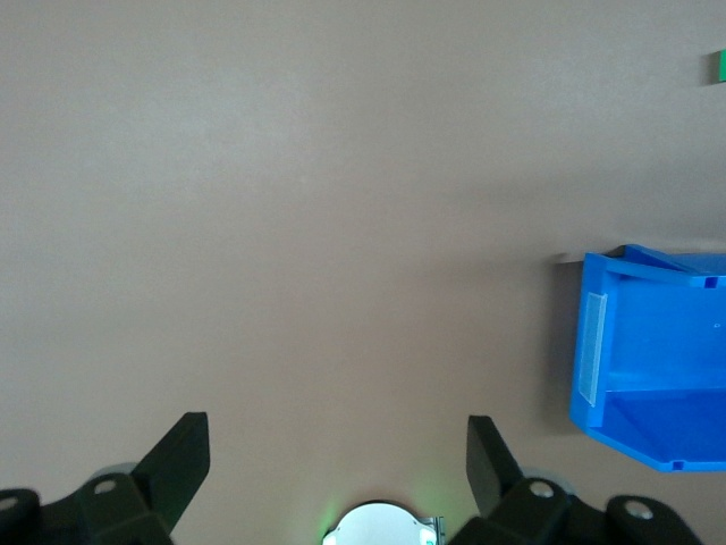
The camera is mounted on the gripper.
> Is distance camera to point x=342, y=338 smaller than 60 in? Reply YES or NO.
YES
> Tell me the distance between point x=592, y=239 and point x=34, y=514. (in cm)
About 63.7 cm
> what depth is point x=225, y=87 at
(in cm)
About 56.5 cm
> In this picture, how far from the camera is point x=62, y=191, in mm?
About 601 mm
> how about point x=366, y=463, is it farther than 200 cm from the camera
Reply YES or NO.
NO
